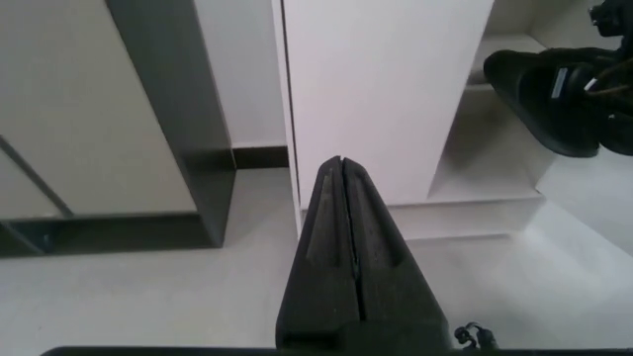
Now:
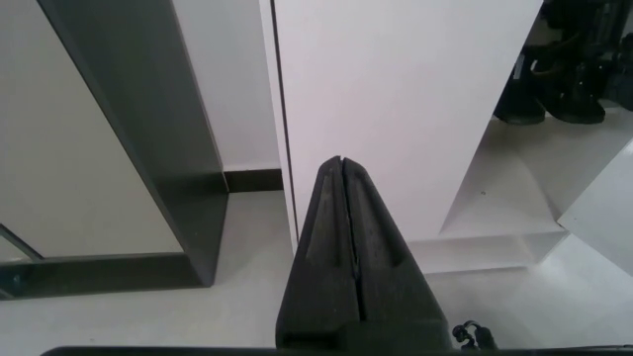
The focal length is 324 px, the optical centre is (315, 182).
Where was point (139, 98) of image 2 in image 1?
[164, 67]
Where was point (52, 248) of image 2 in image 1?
[83, 205]
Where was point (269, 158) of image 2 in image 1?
[276, 136]
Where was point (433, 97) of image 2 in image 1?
[414, 62]
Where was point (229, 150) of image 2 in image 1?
[239, 128]
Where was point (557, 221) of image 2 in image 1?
[534, 187]
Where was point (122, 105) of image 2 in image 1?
[151, 70]
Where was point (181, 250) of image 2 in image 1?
[195, 214]
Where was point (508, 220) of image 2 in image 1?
[491, 186]
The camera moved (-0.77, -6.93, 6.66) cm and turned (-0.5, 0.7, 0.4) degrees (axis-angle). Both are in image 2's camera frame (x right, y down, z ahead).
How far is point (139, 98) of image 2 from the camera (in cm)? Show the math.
In image 1: (164, 67)
Lens distortion: small
With the camera's turn undone = (164, 67) rotated by (0.5, -0.7, -0.4) degrees = (158, 64)
Disparity in y = 64 - 98 = -34 px
Pixels from centre = 64 - 182 = -118 px
Depth = (focal length * move down - pixels from centre * move ahead) / disparity = (324 * (-6.93) - (-118) * 6.66) / (-34) = (-2245.32 - (-785.88)) / (-34) = -1459.44 / (-34) = 42.9 cm
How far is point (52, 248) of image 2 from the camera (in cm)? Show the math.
In image 1: (83, 205)
Lens distortion: small
With the camera's turn undone = (83, 205) rotated by (0.5, -0.7, -0.4) degrees = (77, 204)
Disparity in y = 204 - 248 = -44 px
Pixels from centre = 204 - 182 = 22 px
Depth = (focal length * move down - pixels from centre * move ahead) / disparity = (324 * (-6.93) - 22 * 6.66) / (-44) = (-2245.32 - 146.52) / (-44) = -2391.84 / (-44) = 54.4 cm
